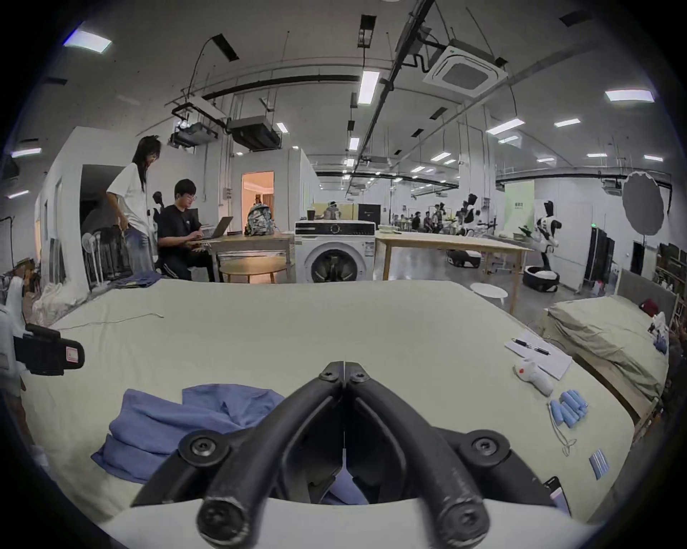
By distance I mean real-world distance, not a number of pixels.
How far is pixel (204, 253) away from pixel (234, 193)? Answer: Around 5.106 meters.
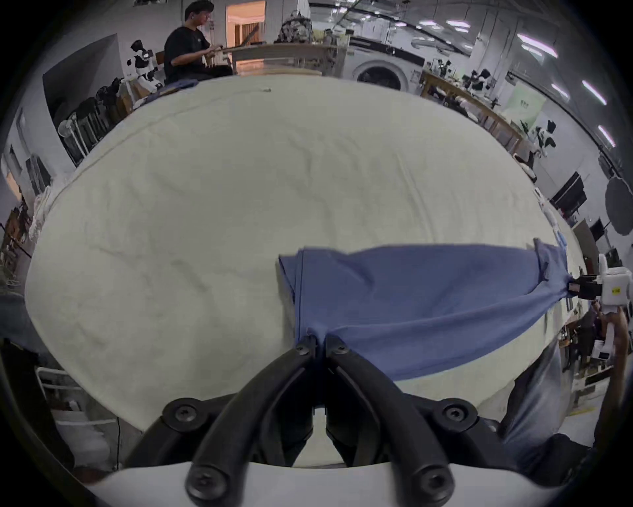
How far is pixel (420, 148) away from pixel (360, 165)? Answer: Around 0.189 meters.
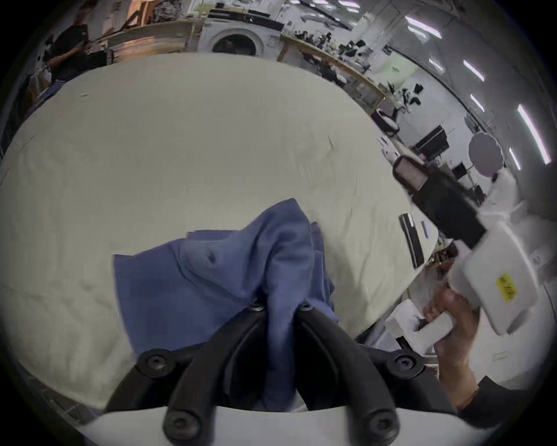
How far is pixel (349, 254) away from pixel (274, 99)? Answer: Around 0.422 meters.
